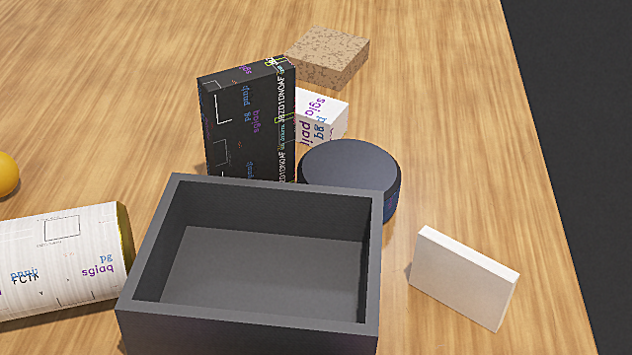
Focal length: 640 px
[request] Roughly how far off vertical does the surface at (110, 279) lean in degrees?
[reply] 10
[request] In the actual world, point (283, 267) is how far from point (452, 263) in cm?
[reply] 12.3
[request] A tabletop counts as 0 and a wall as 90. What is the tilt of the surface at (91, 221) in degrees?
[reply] 4
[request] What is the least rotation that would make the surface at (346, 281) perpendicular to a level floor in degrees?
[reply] 90
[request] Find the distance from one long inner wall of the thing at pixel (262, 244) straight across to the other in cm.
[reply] 11.0
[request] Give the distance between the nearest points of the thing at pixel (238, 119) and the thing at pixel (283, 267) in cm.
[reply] 1.9
